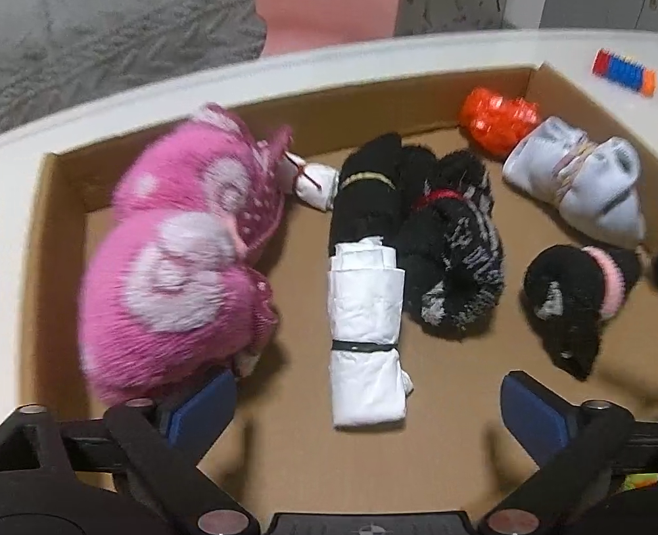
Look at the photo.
Q: From this vantage point, how far off is pixel column 62, row 114? Say it as you would aloud.
A: Fourteen inches.
Q: From where the camera stands, is pixel column 96, row 217 or pixel column 540, row 282 closer?
A: Pixel column 540, row 282.
Q: What's the 3D distance pixel column 62, row 114 to pixel column 96, row 217? Say it as you would aloud.
A: Six inches.
Q: what is distance of pixel column 68, row 227 to the camera
Say it as you would aloud.
A: Nine inches.
